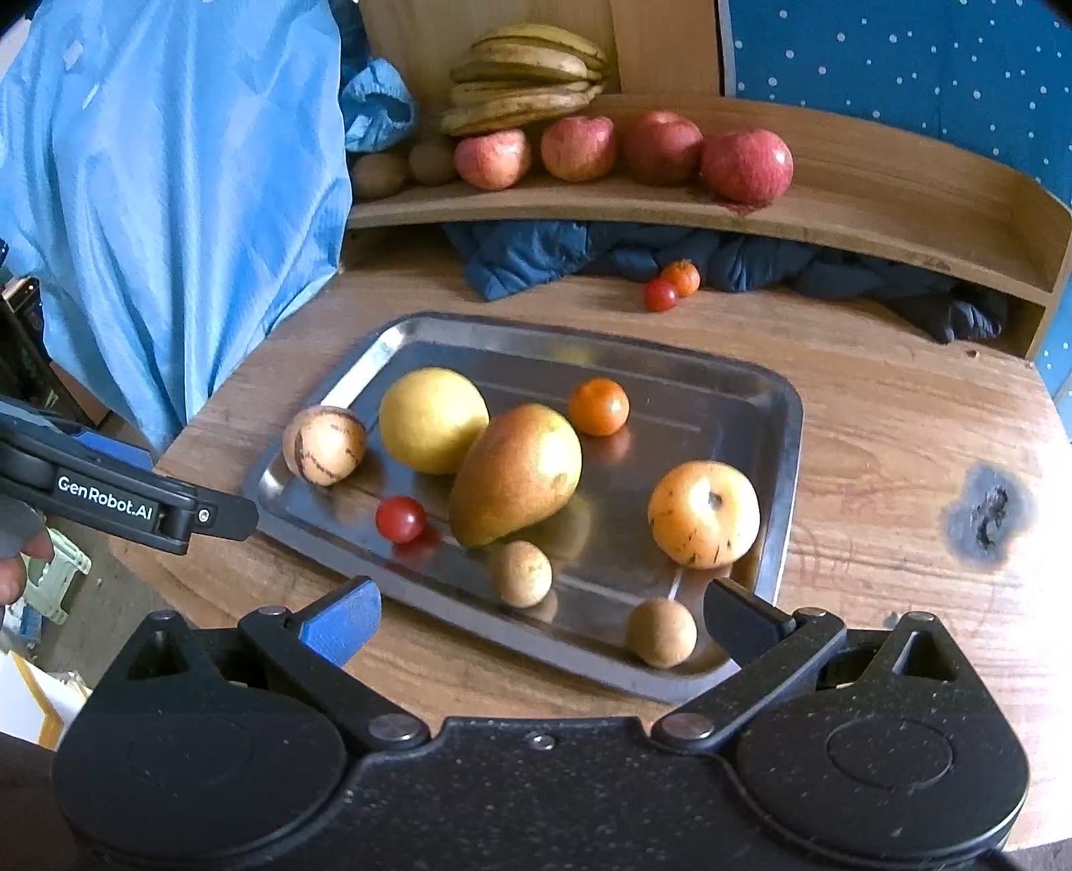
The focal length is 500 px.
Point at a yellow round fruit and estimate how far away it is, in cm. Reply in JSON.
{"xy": [432, 418], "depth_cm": 24.4}
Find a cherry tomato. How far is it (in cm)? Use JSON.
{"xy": [399, 518], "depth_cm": 24.1}
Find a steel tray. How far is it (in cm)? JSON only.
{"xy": [788, 429], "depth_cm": 24.4}
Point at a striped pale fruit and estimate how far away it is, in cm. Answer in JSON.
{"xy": [323, 443], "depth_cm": 26.1}
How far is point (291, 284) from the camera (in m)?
0.418
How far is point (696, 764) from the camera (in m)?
0.049
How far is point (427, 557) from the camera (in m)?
0.244
